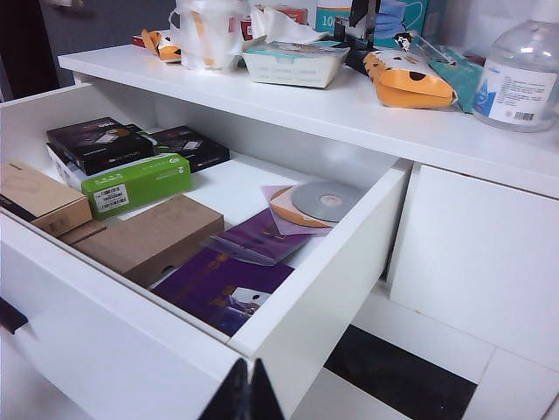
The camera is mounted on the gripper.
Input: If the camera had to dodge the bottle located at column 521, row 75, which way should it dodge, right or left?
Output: left
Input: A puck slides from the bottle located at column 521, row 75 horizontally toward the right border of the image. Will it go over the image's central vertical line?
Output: no
